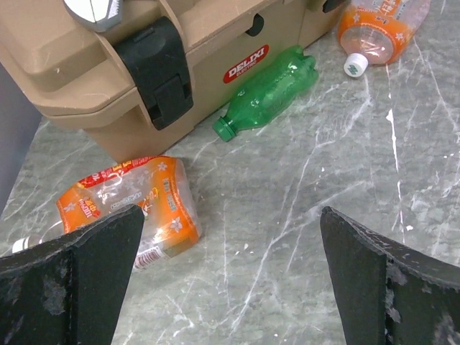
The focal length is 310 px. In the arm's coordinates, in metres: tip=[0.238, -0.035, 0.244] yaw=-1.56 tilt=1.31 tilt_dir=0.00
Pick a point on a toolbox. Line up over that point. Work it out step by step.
Toolbox: at (126, 83)
Going straight down, the gripper lands at: (230, 271)
Offset right in the picture ≈ -0.086 m
Offset up in the picture ≈ 0.121 m
Picture right, in the arm's axes = (cos(yaw), sin(yaw)) = (cos(-1.56), sin(-1.56)) = (0.011, -1.000)
Picture up, in the arm's axes = (-sin(yaw), cos(yaw)) = (1.000, 0.011)
Move = offset right * picture right + offset up * picture up = -0.086 * (0.011, -1.000) + 0.121 * (1.000, 0.011) = (0.120, 0.087) m
Goal = tip + move = (0.238, -0.035) + (0.120, 0.087) = (0.358, 0.052) m
Length of the move = sqrt(0.120^2 + 0.087^2) = 0.148 m
Lined up before moving (within 0.02 m)? 0.148 >= 0.02, so no
